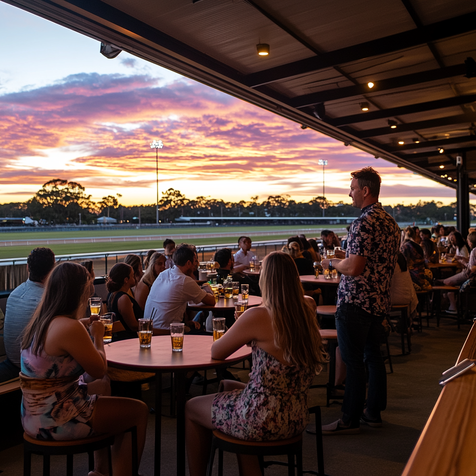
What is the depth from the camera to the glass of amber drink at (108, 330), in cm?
287.7
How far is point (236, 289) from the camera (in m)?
4.72
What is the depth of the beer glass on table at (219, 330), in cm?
282.2
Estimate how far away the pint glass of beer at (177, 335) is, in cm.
278.3
